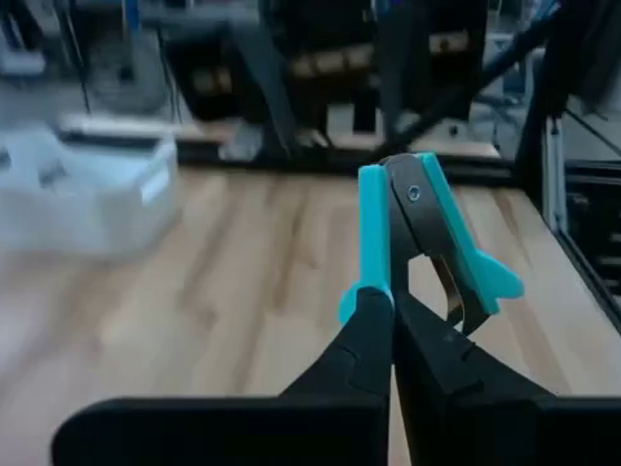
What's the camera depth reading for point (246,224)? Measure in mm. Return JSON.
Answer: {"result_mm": 506}
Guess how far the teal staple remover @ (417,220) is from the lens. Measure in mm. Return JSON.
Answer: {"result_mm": 120}
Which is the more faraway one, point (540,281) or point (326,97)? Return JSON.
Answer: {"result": "point (540,281)"}
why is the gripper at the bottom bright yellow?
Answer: it's not yellow, it's black
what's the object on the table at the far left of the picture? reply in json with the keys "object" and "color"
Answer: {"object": "bin", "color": "white"}
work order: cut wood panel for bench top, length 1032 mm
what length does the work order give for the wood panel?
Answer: 1032 mm
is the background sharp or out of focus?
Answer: out of focus
